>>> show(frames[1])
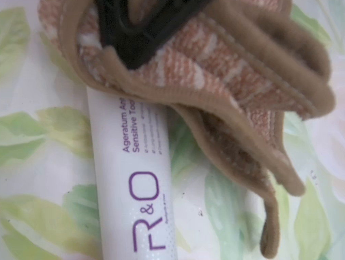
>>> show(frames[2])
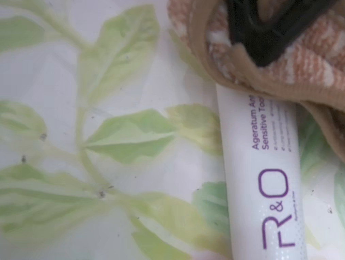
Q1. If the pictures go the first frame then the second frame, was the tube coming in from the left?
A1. Yes.

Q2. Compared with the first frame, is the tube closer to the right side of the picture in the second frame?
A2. Yes.

